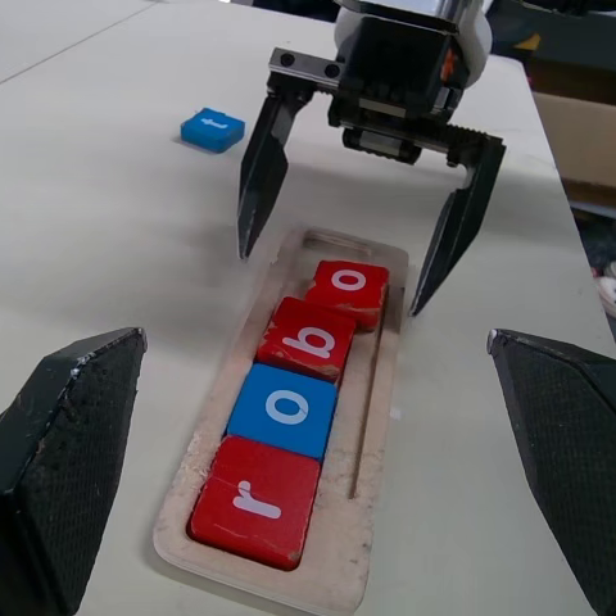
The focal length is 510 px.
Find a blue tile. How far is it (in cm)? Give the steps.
Location: (285, 410)
Opposite edges: (239, 397), (331, 423)
Size in pixels = √((331 - 239)² + (423 - 397)²) = 96 px
True size ≈ 3.1 cm
Distance from the camera = focal length × true size / size in pixels = 510 × 3.1 / 96 = 16.5 cm
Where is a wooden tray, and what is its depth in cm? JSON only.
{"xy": [327, 584], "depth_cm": 13.5}
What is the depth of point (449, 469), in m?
0.17
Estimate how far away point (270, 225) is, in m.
0.26
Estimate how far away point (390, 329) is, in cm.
21.2
